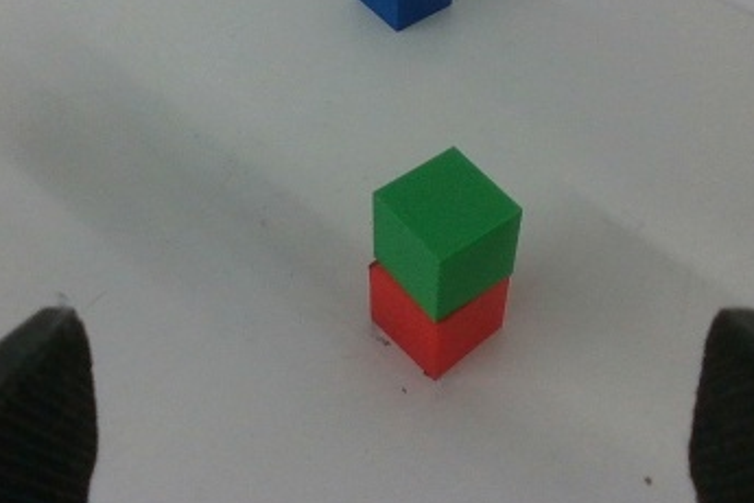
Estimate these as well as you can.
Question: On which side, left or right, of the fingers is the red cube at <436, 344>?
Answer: right

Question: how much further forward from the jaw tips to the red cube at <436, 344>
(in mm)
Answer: ~314 millimetres

